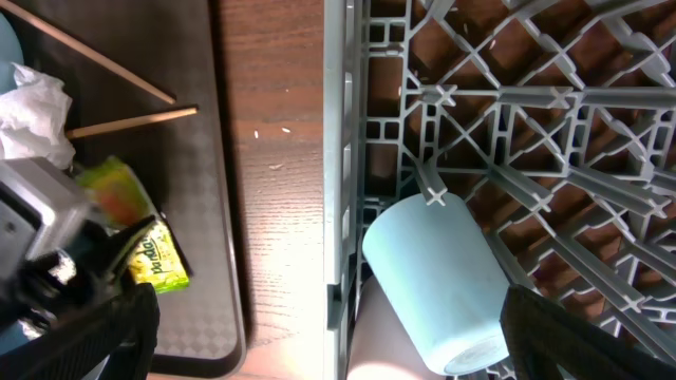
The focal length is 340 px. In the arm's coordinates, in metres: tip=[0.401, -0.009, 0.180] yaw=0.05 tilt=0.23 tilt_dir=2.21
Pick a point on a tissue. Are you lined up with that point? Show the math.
Tissue: pixel (34, 105)
Where the gripper would land: (365, 181)
Offset right in the picture ≈ -0.271 m
Offset up in the picture ≈ 0.058 m
Picture right, in the arm's axes = (cos(yaw), sin(yaw)) = (cos(0.05), sin(0.05)) = (0.999, 0.050)
Picture up, in the arm's axes = (-sin(yaw), cos(yaw)) = (-0.050, 0.999)
Move = offset right × picture right + offset up × picture up = -0.271 × (0.999, 0.050) + 0.058 × (-0.050, 0.999) = (-0.274, 0.044) m
Target = tip + move = (0.401, -0.009) + (-0.274, 0.044) = (0.127, 0.035) m
Length of the move = √((-0.274)² + 0.044²) = 0.278 m
Lined up (within 0.02 m)? 0.278 ≥ 0.02, so no
